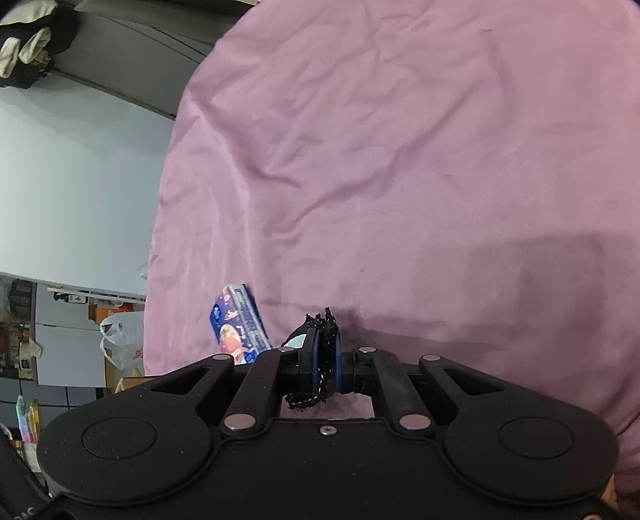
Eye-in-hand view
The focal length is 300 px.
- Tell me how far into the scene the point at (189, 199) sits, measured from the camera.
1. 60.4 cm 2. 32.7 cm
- 2
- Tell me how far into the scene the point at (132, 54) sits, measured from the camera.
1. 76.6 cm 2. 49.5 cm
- 1
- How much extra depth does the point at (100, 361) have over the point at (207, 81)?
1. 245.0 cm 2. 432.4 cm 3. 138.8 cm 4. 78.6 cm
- 3
